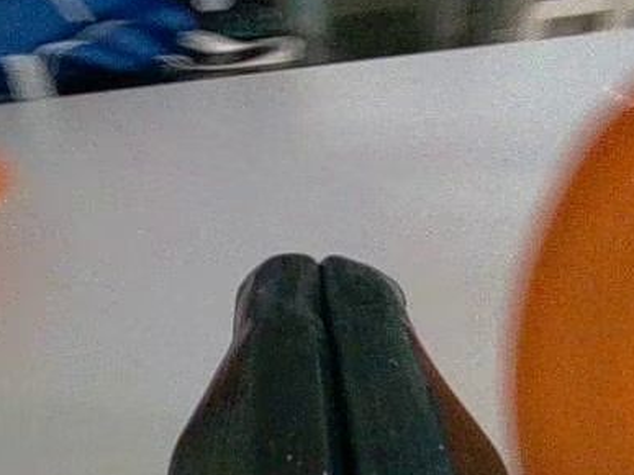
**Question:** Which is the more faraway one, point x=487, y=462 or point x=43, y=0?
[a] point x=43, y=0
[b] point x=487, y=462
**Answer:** a

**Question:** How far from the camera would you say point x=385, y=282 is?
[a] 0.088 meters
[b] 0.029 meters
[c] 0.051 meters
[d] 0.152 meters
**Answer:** a

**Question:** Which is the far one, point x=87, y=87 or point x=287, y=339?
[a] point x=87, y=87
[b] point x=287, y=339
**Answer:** a

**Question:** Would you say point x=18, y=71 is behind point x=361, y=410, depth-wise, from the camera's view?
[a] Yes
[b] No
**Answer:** a

